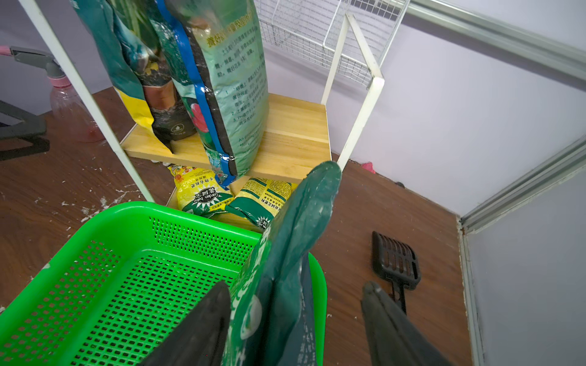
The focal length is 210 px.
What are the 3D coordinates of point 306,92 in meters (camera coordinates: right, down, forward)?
(0.036, -0.235, 0.604)

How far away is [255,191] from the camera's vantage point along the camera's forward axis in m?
0.426

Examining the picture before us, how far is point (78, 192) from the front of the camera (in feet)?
1.360

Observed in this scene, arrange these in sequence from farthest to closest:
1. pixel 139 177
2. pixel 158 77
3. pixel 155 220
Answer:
1. pixel 155 220
2. pixel 139 177
3. pixel 158 77

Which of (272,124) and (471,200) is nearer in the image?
(272,124)

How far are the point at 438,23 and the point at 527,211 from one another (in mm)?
437

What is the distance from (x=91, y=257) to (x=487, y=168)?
834 millimetres

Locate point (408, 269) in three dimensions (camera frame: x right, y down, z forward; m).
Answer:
(0.250, 0.186, 0.448)

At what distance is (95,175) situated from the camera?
444 mm

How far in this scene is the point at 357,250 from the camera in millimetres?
481

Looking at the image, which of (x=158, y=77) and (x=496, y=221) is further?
(x=496, y=221)

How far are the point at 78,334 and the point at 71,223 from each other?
0.188m

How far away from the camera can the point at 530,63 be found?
38.3 cm

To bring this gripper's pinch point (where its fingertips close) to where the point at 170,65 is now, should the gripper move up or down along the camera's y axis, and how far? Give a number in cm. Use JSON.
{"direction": "up", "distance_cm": 14.2}

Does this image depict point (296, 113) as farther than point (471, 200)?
No

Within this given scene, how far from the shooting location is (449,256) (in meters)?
0.531

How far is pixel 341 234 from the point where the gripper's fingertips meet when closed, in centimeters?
42.5

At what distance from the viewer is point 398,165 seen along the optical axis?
62.1 cm

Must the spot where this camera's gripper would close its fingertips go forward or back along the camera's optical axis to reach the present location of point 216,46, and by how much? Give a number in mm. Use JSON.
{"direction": "forward", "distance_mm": 77}

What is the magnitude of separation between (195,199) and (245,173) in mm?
174

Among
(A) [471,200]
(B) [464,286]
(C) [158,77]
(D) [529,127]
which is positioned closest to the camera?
(C) [158,77]

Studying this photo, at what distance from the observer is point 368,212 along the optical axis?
558mm

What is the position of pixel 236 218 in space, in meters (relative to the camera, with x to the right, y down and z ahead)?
(-0.115, 0.076, 0.413)

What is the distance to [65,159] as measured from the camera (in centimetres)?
45.1

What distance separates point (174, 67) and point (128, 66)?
0.165 ft

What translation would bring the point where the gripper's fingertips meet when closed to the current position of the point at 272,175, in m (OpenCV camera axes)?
(-0.031, -0.055, 0.196)

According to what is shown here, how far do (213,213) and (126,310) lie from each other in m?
0.184
